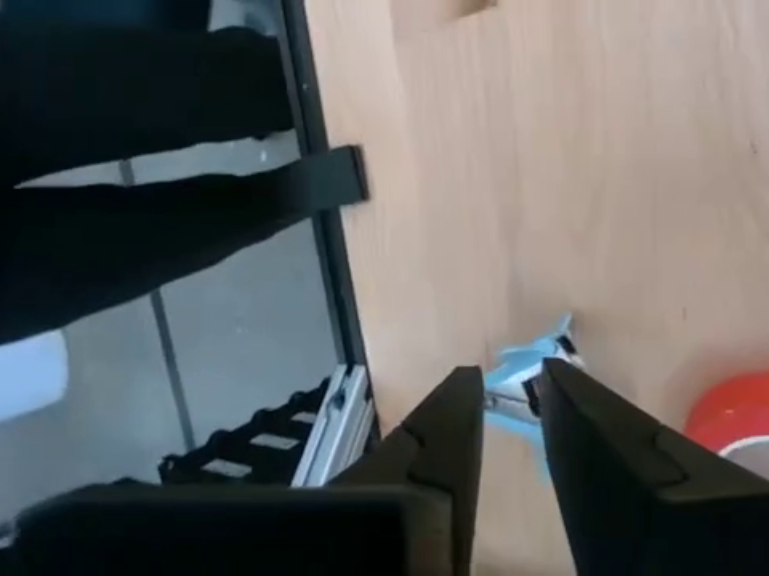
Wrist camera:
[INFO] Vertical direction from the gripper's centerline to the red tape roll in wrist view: down
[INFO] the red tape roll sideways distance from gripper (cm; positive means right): +8.0
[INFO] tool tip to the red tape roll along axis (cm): 3.2
